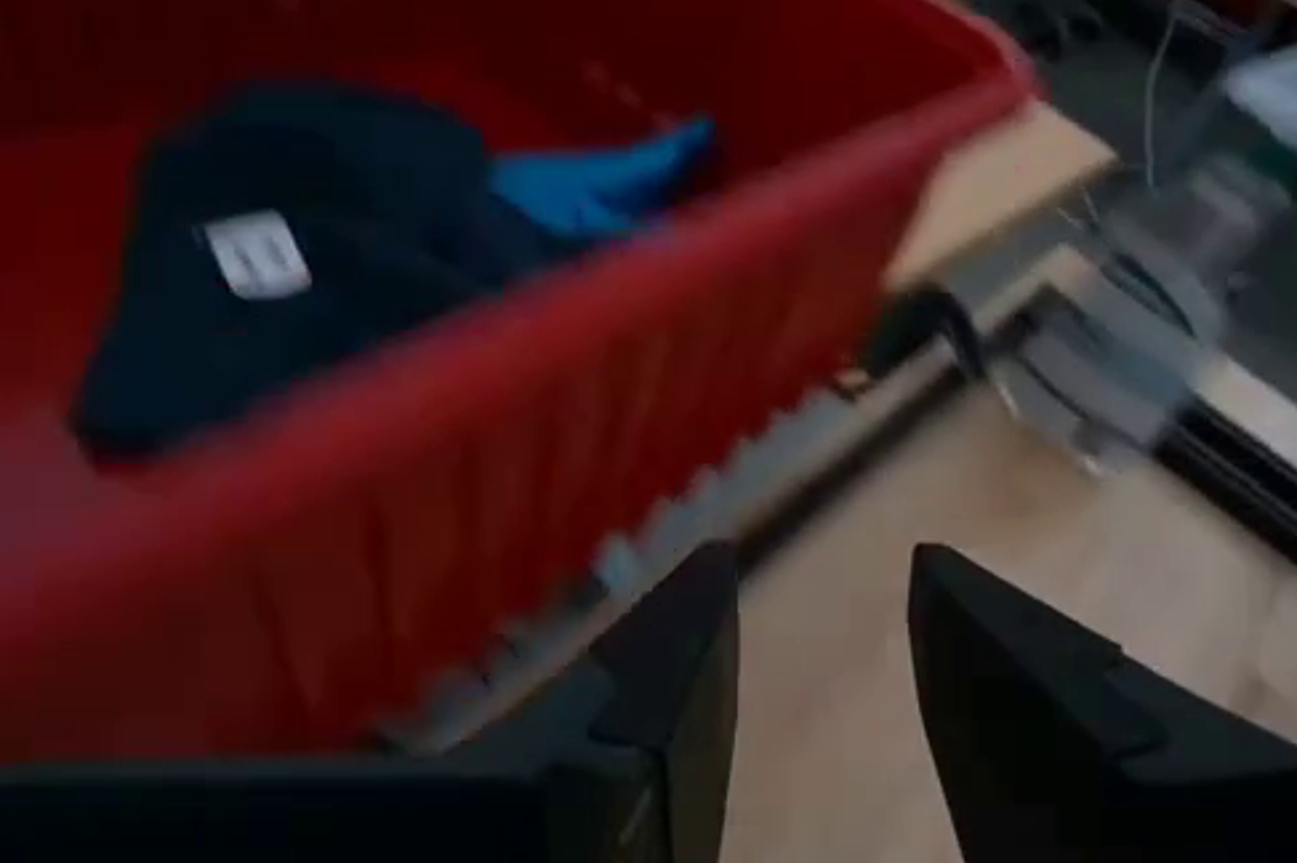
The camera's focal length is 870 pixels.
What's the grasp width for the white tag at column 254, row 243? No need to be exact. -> Approximately 3 cm
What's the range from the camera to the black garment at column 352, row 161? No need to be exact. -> Approximately 43 cm
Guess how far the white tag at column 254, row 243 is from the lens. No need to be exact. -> Approximately 40 cm
